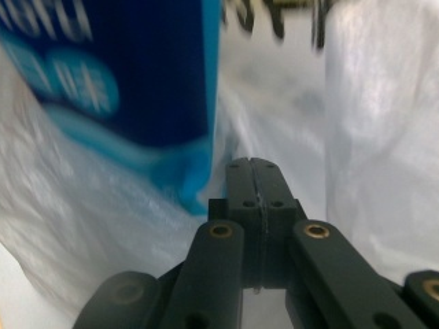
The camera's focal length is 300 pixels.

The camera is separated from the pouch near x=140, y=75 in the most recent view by 2.3 inches.
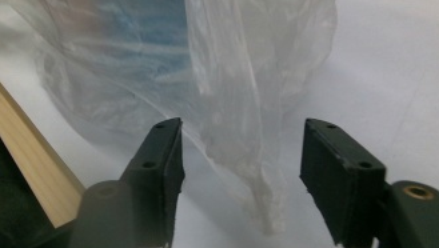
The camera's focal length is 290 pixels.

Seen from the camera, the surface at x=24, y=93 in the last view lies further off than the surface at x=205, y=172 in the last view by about 2.6 inches.
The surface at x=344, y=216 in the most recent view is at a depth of 2.9 inches.
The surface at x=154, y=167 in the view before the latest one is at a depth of 3.5 inches.
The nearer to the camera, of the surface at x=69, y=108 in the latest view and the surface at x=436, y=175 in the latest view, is the surface at x=436, y=175 in the latest view.
